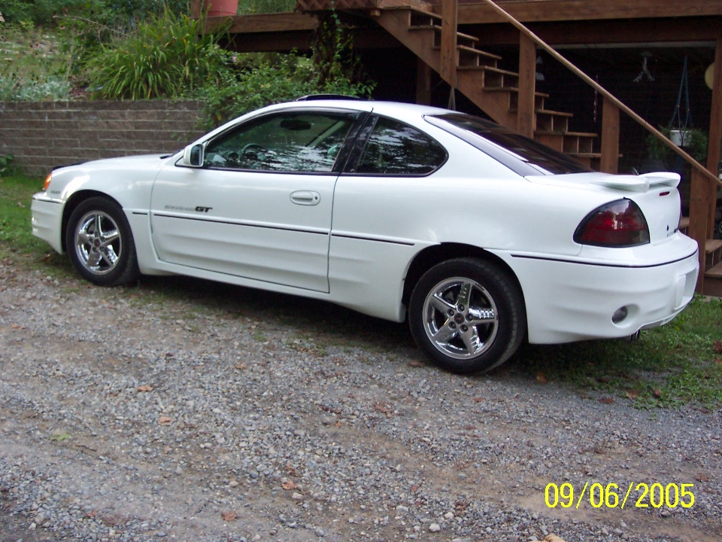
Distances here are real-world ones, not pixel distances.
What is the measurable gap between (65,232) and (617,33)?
6854 mm

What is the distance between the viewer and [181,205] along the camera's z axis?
19.8 ft

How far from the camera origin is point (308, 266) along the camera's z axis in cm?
547

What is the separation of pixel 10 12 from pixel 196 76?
13.8 meters

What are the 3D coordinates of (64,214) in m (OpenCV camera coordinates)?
(-2.41, -0.46, 6.70)

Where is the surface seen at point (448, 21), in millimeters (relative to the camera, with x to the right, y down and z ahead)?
(943, -2682, 8800)

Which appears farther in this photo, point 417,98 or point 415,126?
point 417,98

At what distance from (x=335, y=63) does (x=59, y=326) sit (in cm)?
593

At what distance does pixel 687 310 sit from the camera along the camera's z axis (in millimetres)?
6664

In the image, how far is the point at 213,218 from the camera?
5876mm

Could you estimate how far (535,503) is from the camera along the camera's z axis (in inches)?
137

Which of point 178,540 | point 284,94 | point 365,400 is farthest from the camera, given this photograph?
point 284,94

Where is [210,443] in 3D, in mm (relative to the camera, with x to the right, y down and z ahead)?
(-724, 825, 3945)

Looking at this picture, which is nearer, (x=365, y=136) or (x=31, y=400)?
(x=31, y=400)

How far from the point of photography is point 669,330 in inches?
240

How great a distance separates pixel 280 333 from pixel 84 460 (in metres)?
2.15

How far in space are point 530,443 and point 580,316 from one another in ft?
2.83

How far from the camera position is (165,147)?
1075 cm

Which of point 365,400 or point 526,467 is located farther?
point 365,400

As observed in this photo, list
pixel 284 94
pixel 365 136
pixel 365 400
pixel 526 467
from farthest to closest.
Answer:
pixel 284 94 → pixel 365 136 → pixel 365 400 → pixel 526 467

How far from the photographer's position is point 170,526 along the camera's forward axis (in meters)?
3.20

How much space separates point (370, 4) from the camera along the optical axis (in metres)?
9.44

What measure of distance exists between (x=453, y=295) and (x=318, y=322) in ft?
4.51
